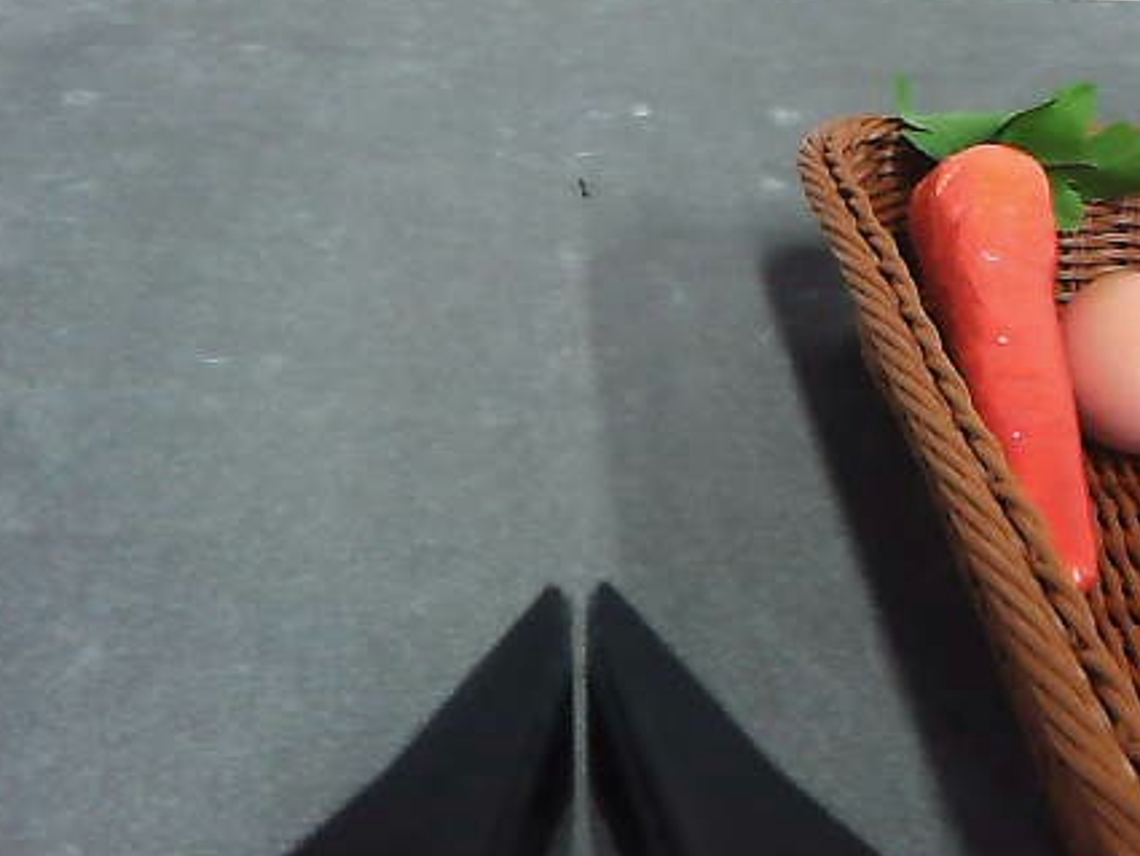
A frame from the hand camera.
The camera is 21.2 cm above the tabletop.
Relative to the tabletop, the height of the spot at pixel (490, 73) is 0.0 cm.
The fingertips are 12.0 cm off the tabletop.
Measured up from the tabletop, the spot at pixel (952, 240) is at 5.6 cm.
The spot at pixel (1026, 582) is 6.3 cm above the tabletop.
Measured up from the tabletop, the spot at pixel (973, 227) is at 6.1 cm.
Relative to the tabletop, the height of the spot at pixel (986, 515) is 6.2 cm.
